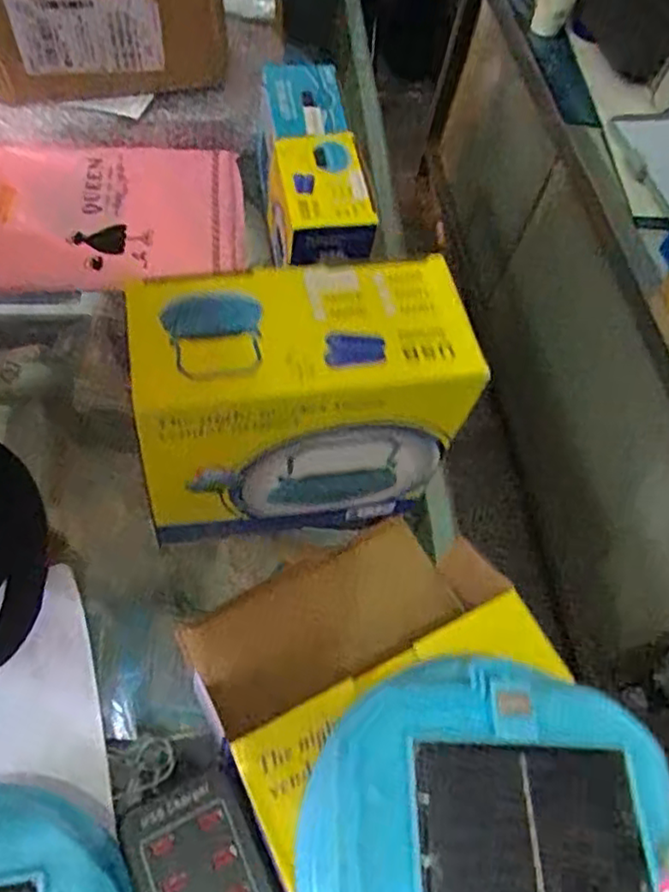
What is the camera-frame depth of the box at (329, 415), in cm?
43.4
